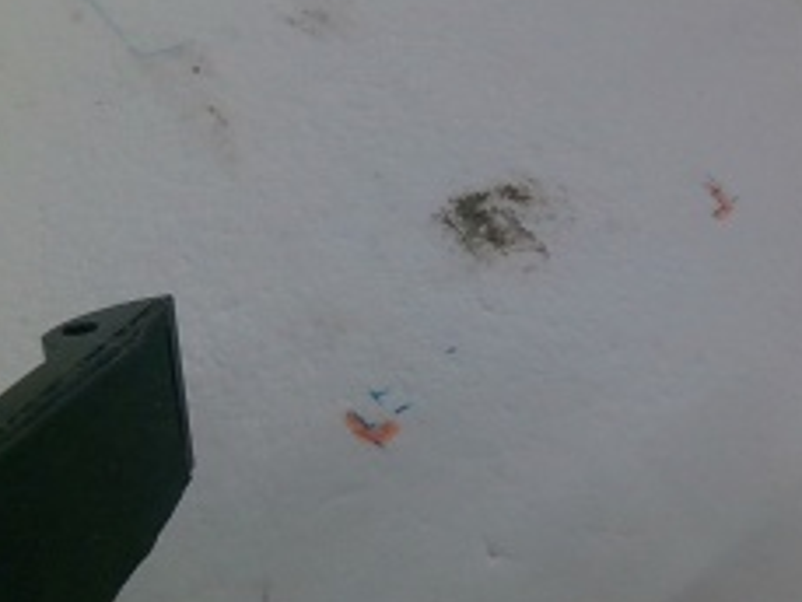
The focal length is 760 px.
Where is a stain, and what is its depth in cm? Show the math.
Position in the image: (485, 215)
Opposite edges: (443, 223), (537, 216)
Apparent size = sqrt((537 - 443)^2 + (223 - 216)^2) = 94 px
Physical size: about 2.0 cm
Depth = focal length * physical size / apparent size = 760 * 2.0 / 94 = 16.2 cm
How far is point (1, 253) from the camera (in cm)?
13.4
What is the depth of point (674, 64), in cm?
20.4
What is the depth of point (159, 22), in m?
0.177
